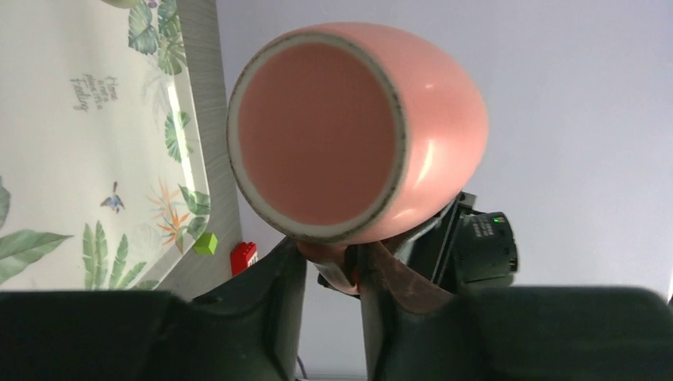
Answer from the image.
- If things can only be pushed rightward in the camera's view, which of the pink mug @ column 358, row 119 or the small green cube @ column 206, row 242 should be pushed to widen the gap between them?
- The pink mug.
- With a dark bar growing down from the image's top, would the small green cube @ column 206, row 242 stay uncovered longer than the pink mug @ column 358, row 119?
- Yes.
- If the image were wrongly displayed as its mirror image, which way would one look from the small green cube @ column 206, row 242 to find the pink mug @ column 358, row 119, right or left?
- Left.
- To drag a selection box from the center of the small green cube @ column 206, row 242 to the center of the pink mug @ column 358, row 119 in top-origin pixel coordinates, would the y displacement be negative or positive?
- Negative.
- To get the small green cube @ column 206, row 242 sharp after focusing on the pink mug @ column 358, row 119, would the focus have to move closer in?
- No.
